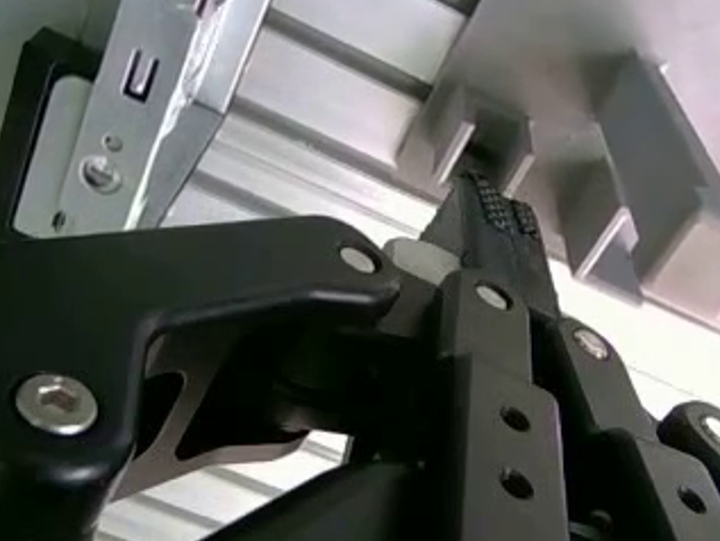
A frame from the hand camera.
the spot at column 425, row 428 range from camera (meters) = 0.10
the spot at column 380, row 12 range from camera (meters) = 0.36
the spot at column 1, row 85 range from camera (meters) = 0.22
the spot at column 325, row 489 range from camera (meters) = 0.08
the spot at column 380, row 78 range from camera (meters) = 0.37
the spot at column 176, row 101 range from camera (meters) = 0.21
